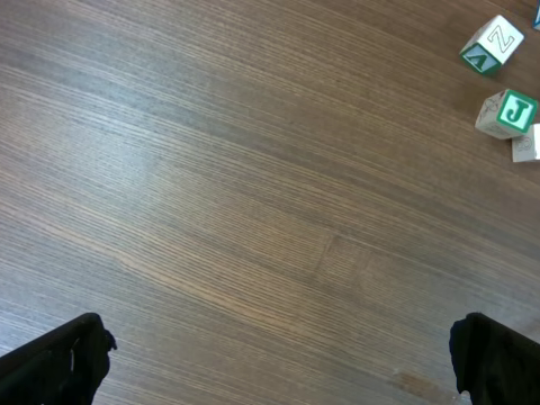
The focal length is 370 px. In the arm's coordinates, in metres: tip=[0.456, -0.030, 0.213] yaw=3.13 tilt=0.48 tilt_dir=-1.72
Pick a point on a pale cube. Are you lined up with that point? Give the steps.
Pale cube: pixel (491, 46)
Going straight down, the gripper lands at: (265, 246)
Error right in the image: about 0.187 m
Error up in the image: about 0.169 m
Image right, in the arm's axes = (cos(yaw), sin(yaw)) = (cos(3.13), sin(3.13)) = (-1.000, 0.012)
Image up, in the arm's axes = (-sin(yaw), cos(yaw)) = (-0.012, -1.000)
Move = error right * image right + error up * image up = 0.187 * (-1.000, 0.012) + 0.169 * (-0.012, -1.000) = (-0.189, -0.167) m
New position = tip + move = (0.456, -0.030) + (-0.189, -0.167) = (0.267, -0.197) m
Distance to move = sqrt((-0.189)^2 + (-0.167)^2) = 0.252 m
Lined up (within 0.02 m)? 0.252 >= 0.02, so no
